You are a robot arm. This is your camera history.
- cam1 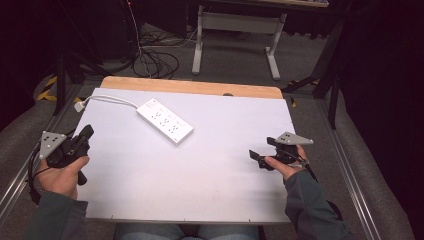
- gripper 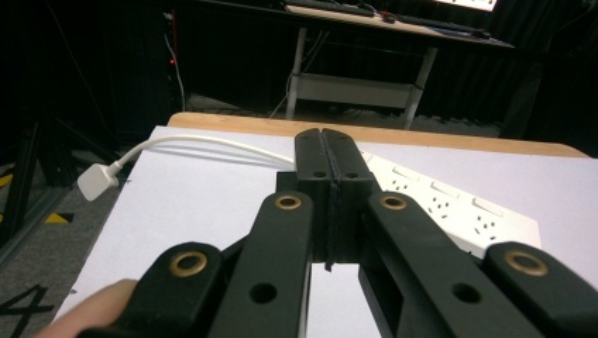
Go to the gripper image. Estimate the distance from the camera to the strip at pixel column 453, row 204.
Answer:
Roughly 0.318 metres.
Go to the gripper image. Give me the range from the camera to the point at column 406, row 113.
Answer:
Roughly 1.949 metres.
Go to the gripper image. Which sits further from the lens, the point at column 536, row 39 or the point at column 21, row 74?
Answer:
The point at column 536, row 39.
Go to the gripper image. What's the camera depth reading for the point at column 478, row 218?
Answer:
Roughly 0.307 metres.
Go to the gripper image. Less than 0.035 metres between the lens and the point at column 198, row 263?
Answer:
No.
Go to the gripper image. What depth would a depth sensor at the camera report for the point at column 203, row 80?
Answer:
Roughly 2.004 metres.
